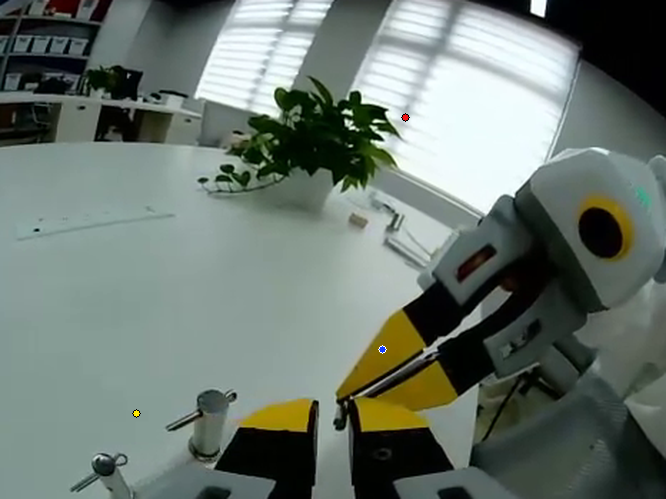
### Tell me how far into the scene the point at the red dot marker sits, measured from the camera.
about 233.9 centimeters

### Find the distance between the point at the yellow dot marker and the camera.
about 16.7 centimeters

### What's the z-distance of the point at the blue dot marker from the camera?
about 12.5 centimeters

